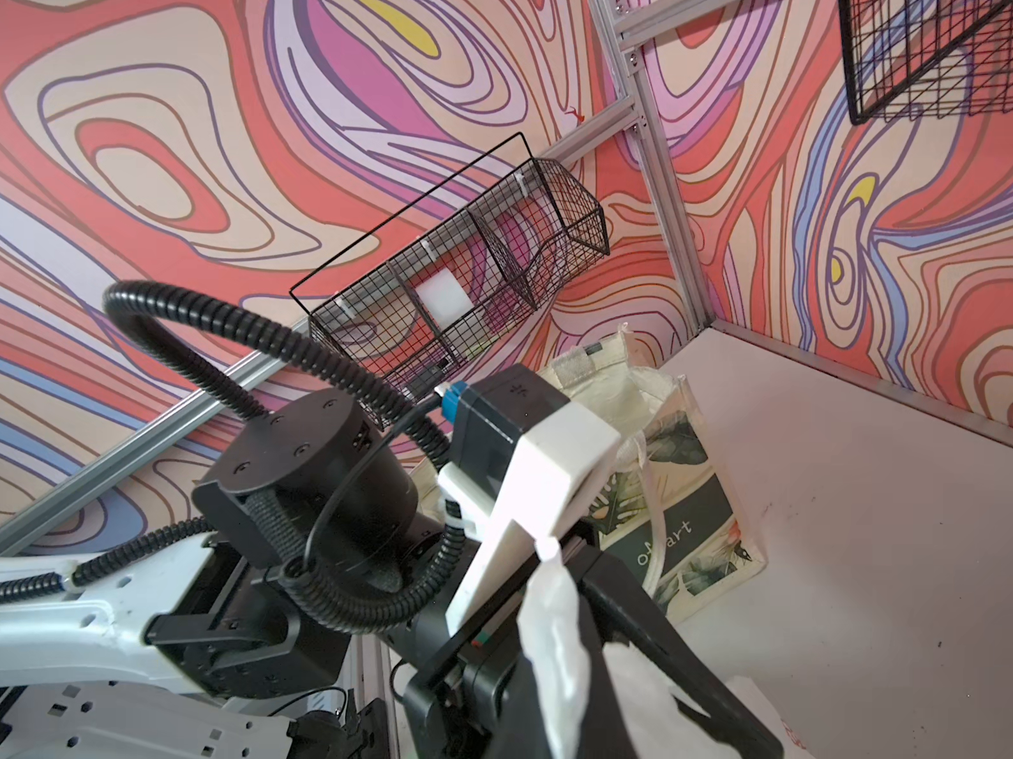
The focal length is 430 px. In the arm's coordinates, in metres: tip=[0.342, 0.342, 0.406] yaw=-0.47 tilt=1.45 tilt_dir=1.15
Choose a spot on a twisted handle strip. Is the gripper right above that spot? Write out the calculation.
Twisted handle strip: at (556, 655)
Going straight down, the gripper lands: below the picture
Gap right in the picture ≈ 0.007 m
Gap up in the picture ≈ -0.014 m (as if seen from straight overhead; perspective puts the point's pixel above the landing spot)
Picture right, in the arm's axes = (cos(yaw), sin(yaw)) = (cos(-0.47), sin(-0.47)) = (0.892, -0.453)
Picture up, in the arm's axes = (-sin(yaw), cos(yaw)) = (0.453, 0.892)
Move = gap right · picture right + gap up · picture up = 0.007 · (0.892, -0.453) + (-0.014) · (0.453, 0.892) = (0.000, -0.016) m
New position = tip + move = (0.342, 0.342) + (0.000, -0.016) = (0.342, 0.326) m
Distance to move = √(0.000² + (-0.016)²) = 0.016 m
Lined up (within 0.02 m)? 0.016 < 0.02, so yes
